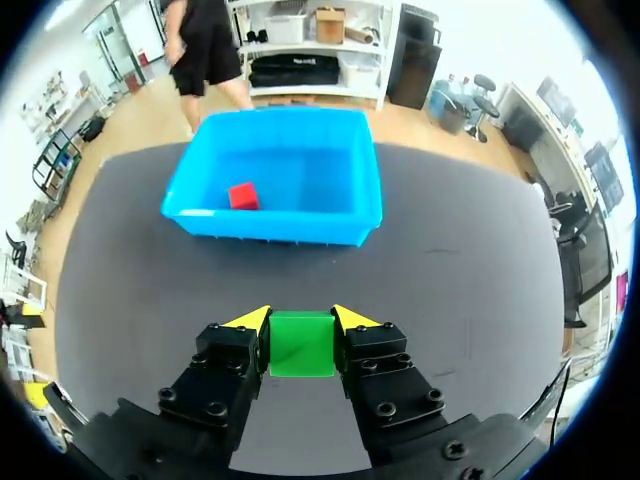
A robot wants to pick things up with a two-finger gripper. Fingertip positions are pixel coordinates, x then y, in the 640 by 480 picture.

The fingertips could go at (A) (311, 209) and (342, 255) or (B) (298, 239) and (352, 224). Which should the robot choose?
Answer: A

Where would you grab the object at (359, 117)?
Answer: [[265, 251], [269, 208]]

